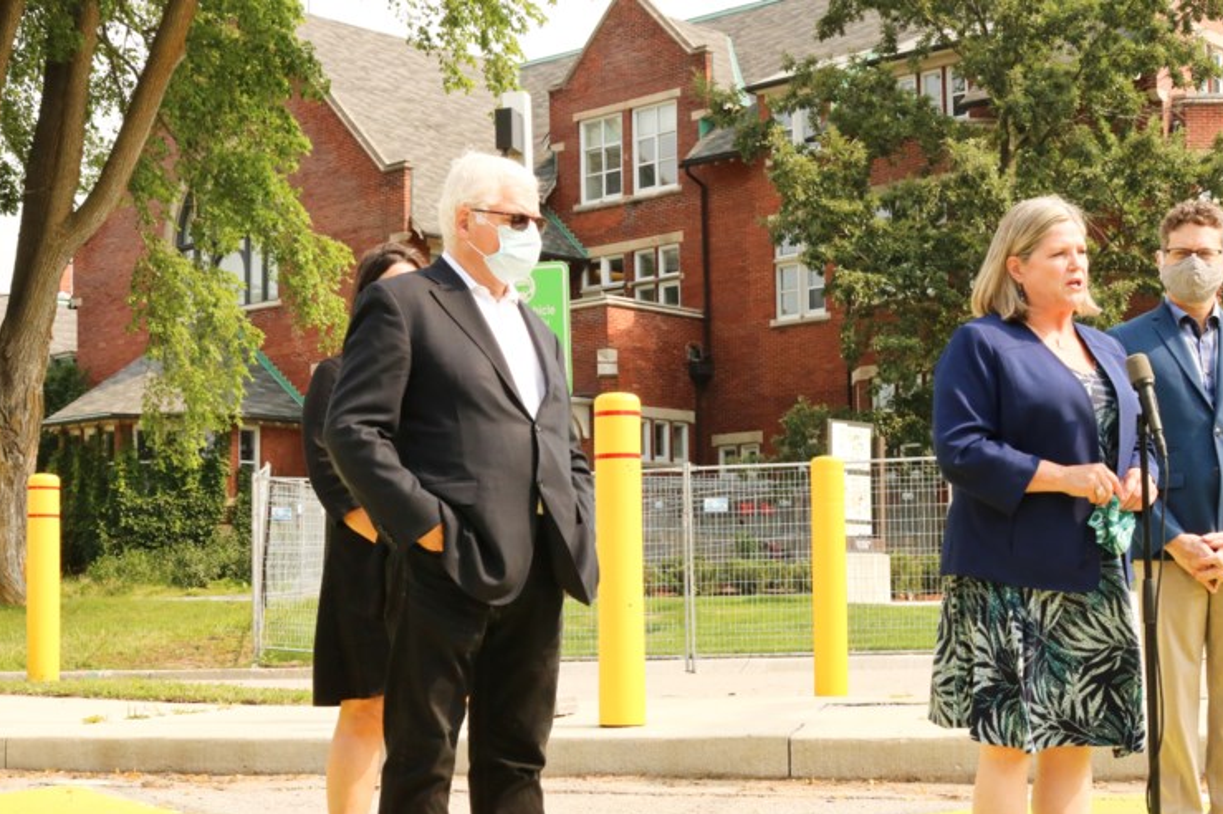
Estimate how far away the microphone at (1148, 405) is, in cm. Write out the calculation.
Edges: (1137, 353), (1158, 455)
Actual size across the view ~ 26.1 cm
Apparent size = sqrt((1158 - 1137)**2 + (455 - 353)**2) = 104 px
Focal length ~ 1790 px
Depth = focal length * actual size / apparent size = 1790 * 26.1 / 104 = 449.2 cm
